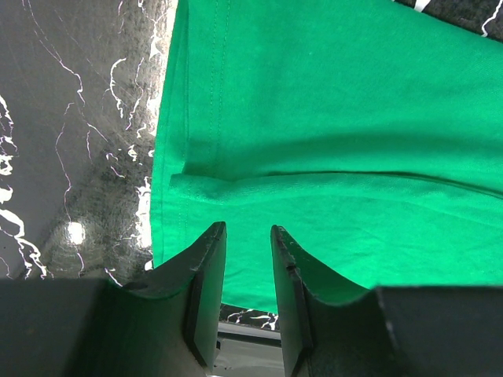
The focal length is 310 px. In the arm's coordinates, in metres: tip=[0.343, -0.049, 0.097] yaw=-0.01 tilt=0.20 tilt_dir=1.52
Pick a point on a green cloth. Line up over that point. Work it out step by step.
Green cloth: pixel (339, 122)
Spot straight below the gripper: (249, 149)
Error right in the image ≈ 0.059 m
Error up in the image ≈ 0.022 m
Image right, in the arm's axes = (cos(yaw), sin(yaw)) = (cos(-0.01), sin(-0.01)) = (1.000, -0.010)
Image up, in the arm's axes = (-sin(yaw), cos(yaw)) = (0.010, 1.000)
Move = error right · image right + error up · image up = 0.059 · (1.000, -0.010) + 0.022 · (0.010, 1.000) = (0.059, 0.021) m
Target = tip + move = (0.343, -0.049) + (0.059, 0.021) = (0.402, -0.028) m
Distance to move = √(0.059² + 0.021²) = 0.063 m
Lined up to begin with (within 0.02 m)? 0.063 ≥ 0.02, so no
